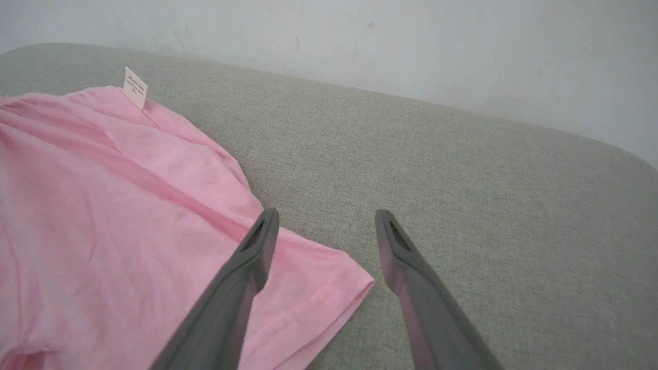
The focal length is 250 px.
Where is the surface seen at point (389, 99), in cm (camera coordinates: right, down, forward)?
(8.5, -11.4, 34.4)

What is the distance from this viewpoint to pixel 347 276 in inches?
6.38

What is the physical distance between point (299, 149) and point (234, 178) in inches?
3.29

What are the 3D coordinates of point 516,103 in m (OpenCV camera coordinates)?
(0.328, -0.140, 0.430)

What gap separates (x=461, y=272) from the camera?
0.180 m

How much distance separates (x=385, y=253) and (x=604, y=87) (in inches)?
20.63

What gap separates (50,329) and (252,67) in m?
0.510

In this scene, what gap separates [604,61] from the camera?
344 mm

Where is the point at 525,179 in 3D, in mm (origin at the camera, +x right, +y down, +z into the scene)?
(200, -5, 251)

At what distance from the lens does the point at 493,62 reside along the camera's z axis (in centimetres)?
39.3

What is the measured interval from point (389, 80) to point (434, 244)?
1.183ft

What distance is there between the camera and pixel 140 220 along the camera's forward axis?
0.171 metres

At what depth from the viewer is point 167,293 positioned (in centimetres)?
15.0

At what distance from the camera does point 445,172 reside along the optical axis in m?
0.247

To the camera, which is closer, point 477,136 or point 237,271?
point 237,271

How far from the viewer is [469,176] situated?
0.246m

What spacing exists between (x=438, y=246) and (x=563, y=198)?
6.04 inches

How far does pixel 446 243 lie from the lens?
0.195 metres

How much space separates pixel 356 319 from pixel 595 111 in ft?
1.738

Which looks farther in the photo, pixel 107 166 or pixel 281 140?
pixel 281 140

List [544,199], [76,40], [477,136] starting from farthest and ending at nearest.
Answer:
[76,40]
[477,136]
[544,199]

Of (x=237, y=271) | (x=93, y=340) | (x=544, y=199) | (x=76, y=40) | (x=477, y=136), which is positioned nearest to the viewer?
(x=237, y=271)

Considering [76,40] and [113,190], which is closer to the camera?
[113,190]
